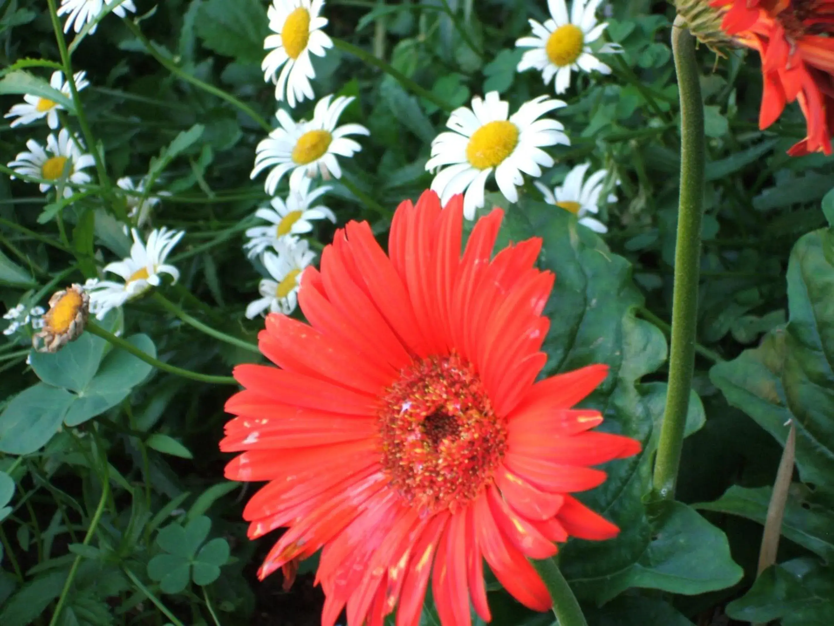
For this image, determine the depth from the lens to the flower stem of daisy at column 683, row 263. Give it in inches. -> Roughly 10.3 in from the viewpoint.
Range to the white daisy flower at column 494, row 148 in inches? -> It's 14.0 in away.
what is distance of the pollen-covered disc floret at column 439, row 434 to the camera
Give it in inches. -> Roughly 12.2 in from the viewpoint.
